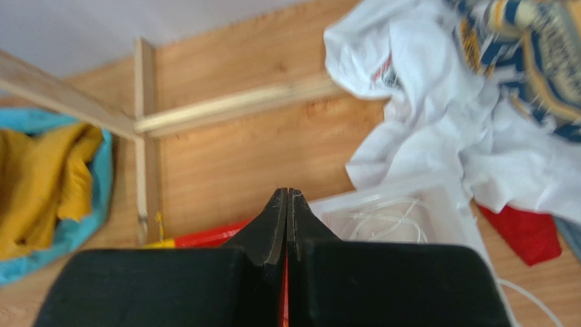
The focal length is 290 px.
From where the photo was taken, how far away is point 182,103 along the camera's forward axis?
38.4 cm

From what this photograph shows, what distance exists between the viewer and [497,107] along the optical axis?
0.256m

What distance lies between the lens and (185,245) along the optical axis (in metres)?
0.255

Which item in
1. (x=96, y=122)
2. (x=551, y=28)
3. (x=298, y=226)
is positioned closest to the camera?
(x=298, y=226)

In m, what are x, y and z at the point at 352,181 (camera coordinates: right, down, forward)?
(0.066, 0.019, 0.297)

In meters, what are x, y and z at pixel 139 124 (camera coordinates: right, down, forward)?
(-0.171, -0.044, 0.337)

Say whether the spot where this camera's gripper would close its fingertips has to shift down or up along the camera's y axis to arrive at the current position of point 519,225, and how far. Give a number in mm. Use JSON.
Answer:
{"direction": "down", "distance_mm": 40}

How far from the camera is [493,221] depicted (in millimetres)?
276

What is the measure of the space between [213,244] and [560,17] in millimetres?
279

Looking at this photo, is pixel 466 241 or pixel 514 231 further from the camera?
pixel 514 231

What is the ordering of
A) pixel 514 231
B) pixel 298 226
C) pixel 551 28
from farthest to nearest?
pixel 514 231, pixel 551 28, pixel 298 226

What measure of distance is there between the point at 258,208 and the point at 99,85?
303 millimetres

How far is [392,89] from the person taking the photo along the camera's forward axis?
0.284 meters

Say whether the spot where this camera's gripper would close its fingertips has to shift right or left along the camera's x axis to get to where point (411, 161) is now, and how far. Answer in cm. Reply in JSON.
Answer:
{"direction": "right", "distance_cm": 11.1}

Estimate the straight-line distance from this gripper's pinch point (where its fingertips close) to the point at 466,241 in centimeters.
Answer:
15.5

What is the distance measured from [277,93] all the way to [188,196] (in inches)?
6.44

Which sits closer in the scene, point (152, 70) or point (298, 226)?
point (298, 226)

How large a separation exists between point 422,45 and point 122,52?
0.389m

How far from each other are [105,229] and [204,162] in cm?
15.3

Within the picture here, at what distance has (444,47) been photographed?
0.802ft

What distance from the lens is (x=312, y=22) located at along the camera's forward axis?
0.373m

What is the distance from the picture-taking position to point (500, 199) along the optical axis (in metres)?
0.244

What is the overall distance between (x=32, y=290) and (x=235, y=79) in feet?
1.211

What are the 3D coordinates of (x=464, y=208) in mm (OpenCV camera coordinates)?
(135, 35, 220)

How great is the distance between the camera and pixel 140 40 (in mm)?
392

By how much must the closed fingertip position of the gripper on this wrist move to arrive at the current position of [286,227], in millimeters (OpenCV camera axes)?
(0, 4, -55)

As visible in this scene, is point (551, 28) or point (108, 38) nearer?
point (551, 28)
